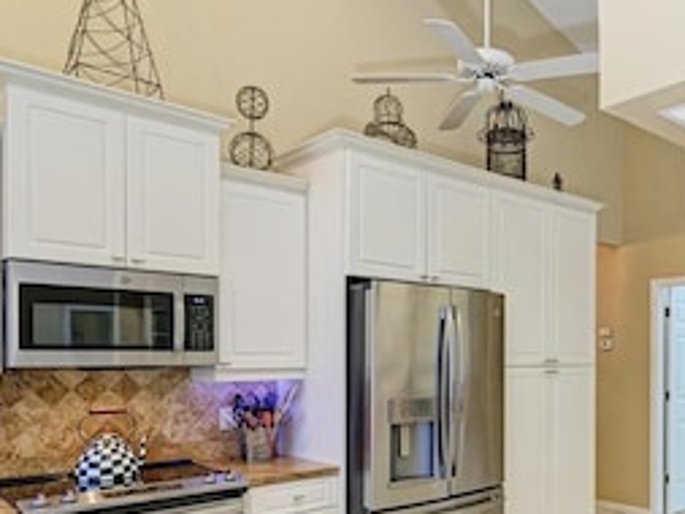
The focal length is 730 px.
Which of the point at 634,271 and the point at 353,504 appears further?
the point at 634,271

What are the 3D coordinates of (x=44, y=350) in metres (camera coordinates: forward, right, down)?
(3.29, -1.15, 0.40)

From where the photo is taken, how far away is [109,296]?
11.4 ft

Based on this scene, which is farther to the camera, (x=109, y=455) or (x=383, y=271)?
(x=383, y=271)

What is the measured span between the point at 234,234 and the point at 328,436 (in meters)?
1.12

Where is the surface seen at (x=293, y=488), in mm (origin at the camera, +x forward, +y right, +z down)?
(3567, -218, 1119)

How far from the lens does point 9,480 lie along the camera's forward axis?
3.51 meters

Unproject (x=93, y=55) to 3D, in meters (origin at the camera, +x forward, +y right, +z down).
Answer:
(4.12, -1.14, -0.94)

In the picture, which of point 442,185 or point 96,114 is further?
point 442,185

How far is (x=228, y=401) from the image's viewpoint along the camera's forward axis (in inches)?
163

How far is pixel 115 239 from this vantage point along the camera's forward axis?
11.5 ft

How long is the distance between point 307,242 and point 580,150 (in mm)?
3210

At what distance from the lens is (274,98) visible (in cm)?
461

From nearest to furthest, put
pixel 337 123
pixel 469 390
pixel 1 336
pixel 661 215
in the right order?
pixel 1 336 → pixel 469 390 → pixel 337 123 → pixel 661 215

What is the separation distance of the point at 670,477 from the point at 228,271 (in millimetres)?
4447

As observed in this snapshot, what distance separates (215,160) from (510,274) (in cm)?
194

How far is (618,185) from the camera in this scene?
652 cm

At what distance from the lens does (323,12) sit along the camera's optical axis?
16.0ft

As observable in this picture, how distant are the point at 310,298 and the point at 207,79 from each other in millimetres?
1318

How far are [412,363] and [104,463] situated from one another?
1475 millimetres

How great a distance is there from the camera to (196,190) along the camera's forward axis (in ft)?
12.2

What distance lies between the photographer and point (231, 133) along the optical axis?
4.44 m

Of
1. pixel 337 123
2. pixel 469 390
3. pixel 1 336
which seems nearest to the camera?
pixel 1 336
